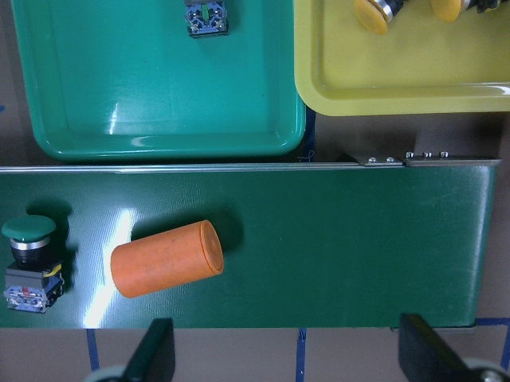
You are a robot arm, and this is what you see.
From the camera's view, would pushing the smooth orange cylinder seen at (183, 255) on its left side make it slide toward the domed green cap seen at (29, 228)?
no
If the domed green cap seen at (29, 228) were slid straight up to the top edge of the photo, would it still be in the right half?
no
